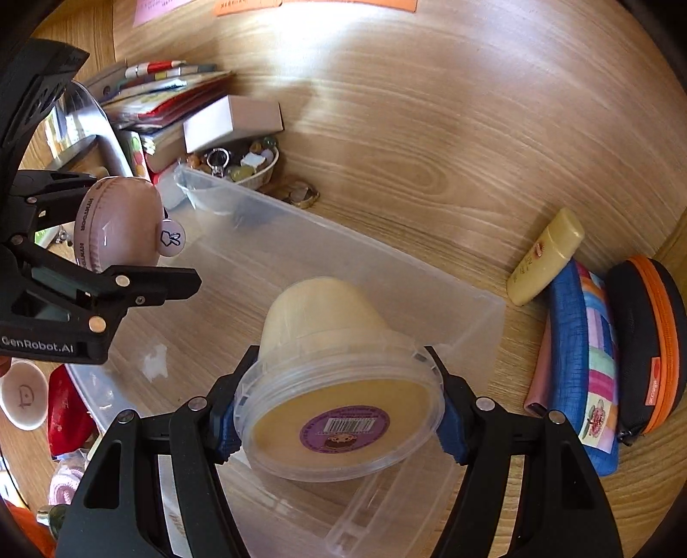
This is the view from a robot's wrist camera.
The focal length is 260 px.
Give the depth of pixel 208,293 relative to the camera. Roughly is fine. about 20 cm
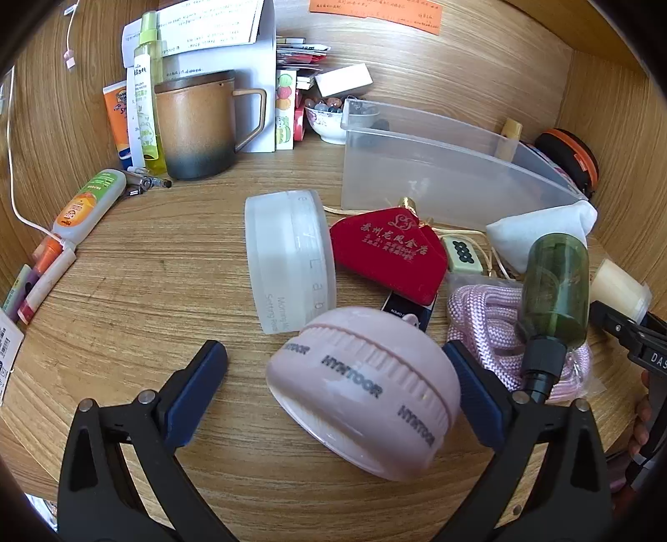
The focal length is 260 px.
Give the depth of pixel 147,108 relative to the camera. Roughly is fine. about 19 cm
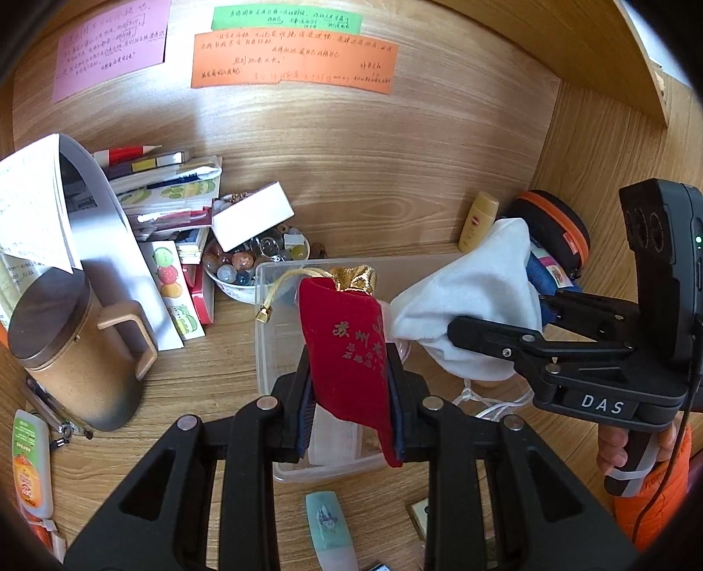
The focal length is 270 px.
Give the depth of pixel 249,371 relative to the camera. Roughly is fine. about 21 cm
